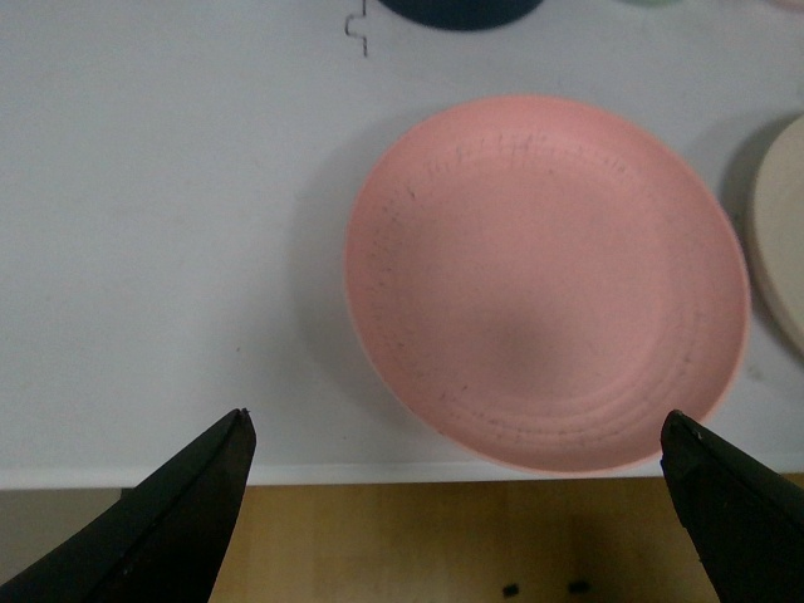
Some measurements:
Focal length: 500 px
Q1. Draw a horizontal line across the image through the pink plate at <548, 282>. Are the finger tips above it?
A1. no

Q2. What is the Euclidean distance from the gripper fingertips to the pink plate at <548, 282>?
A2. 0.215m

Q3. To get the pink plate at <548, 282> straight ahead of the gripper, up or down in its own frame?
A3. down

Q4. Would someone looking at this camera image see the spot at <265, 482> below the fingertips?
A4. yes

